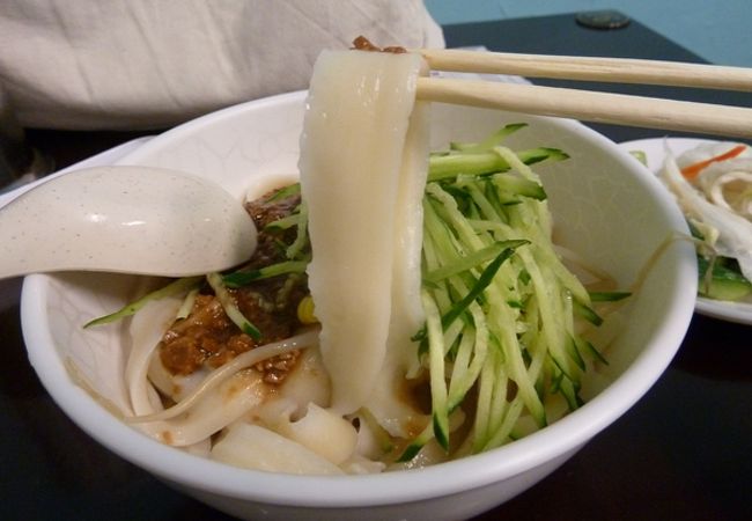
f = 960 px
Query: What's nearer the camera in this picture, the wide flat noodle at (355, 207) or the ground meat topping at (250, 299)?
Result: wide flat noodle
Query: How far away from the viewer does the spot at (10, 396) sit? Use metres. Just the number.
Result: 0.296
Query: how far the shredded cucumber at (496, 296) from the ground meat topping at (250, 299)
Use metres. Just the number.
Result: 0.073
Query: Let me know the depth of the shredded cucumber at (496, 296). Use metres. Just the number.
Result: 0.260
